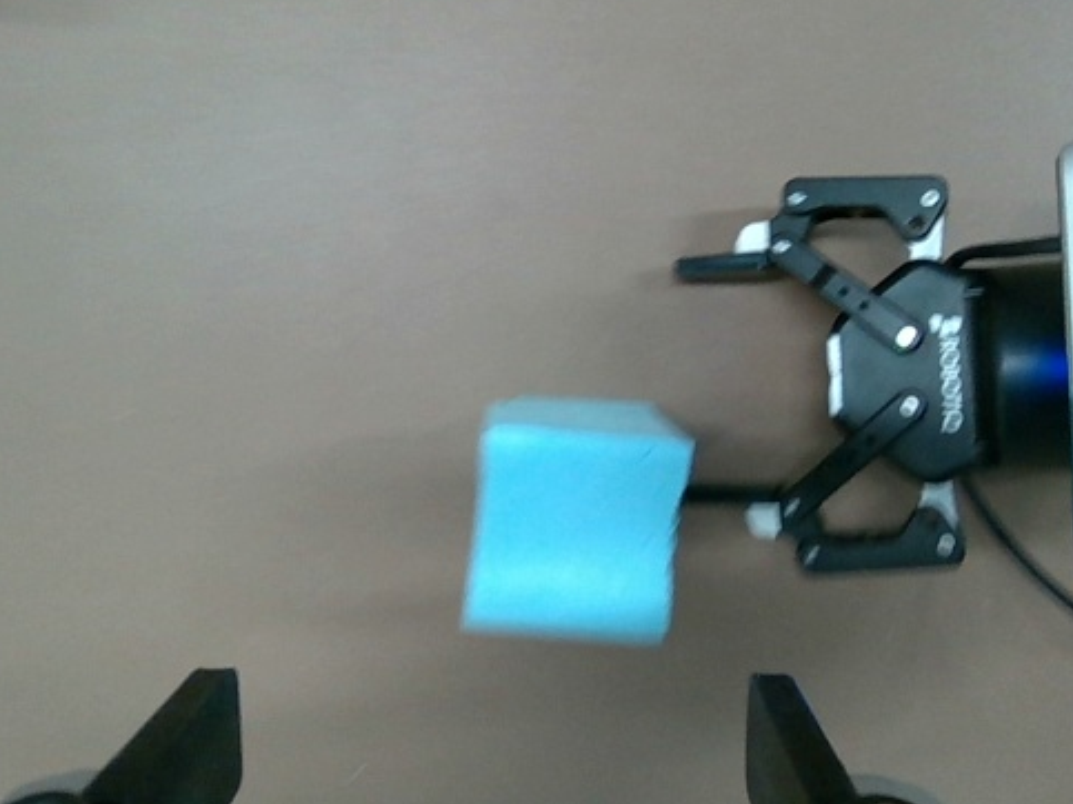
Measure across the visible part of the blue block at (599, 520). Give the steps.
Physical span: about 6.0 cm
Edge pixels: (478, 508), (677, 528)
Apparent span = sqrt((677 - 478)^2 + (528 - 508)^2) = 200 px
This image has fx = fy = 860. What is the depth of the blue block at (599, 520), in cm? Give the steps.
Depth = focal length * physical span / apparent span = 860 * 6.0 / 200 = 25.8 cm
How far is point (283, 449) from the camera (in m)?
0.369
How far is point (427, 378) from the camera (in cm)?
36.9
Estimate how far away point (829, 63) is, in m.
0.363
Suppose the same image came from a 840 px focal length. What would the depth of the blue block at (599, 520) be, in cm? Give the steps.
Depth = focal length * physical span / apparent span = 840 * 6.0 / 200 = 25.2 cm
